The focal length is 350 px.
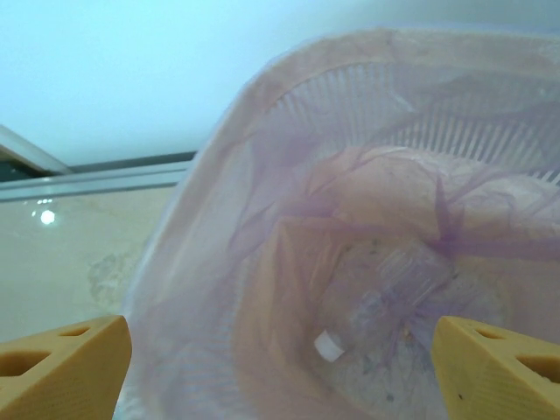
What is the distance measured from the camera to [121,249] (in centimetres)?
55.4

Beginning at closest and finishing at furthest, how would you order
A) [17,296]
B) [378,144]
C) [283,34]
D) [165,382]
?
[165,382] < [378,144] < [283,34] < [17,296]

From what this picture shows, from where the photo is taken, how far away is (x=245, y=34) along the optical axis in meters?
0.41

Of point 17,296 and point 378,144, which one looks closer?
point 378,144

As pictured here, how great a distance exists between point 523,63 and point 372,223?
240mm

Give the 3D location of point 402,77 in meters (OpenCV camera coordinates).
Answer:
(0.075, -0.078, 0.206)

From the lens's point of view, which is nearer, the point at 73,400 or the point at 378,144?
the point at 73,400

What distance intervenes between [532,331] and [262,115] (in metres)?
0.32

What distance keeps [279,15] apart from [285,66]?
22.6 centimetres

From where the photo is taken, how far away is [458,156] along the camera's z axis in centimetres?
24.9

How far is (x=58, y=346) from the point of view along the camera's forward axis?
0.07 metres

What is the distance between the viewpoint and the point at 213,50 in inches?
17.28

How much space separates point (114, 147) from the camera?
26.60 inches

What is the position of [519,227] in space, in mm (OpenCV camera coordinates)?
(197, 16, 278)

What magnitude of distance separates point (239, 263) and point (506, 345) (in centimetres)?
17.1

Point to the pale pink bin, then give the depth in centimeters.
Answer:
(254, 96), 19.9 centimeters

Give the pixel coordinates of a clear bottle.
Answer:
[398, 284]

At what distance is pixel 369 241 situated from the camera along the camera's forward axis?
0.43 m

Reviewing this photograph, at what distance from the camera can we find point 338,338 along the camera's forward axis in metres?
0.40
